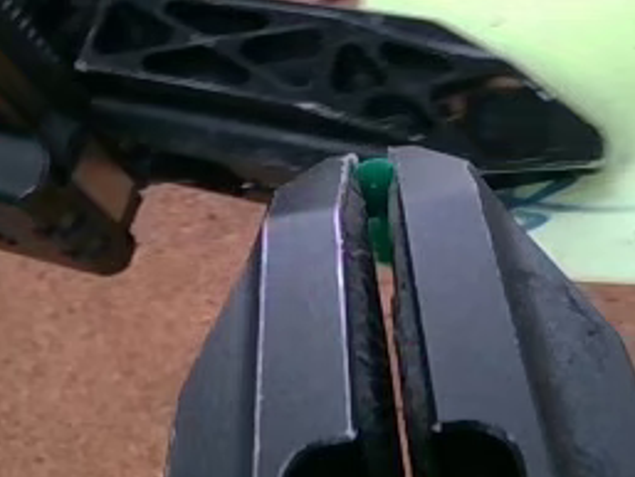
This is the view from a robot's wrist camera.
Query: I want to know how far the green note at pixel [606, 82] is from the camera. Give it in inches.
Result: Looks like 5.9 in.
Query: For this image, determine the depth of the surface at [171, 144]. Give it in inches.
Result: It's about 6.1 in away.
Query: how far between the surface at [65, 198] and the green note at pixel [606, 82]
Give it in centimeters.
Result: approx 8.5 cm
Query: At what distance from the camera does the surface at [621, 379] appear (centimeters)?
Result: Roughly 6.7 cm from the viewpoint.
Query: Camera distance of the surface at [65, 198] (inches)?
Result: Roughly 5.8 in from the viewpoint.
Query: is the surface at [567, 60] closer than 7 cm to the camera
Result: no
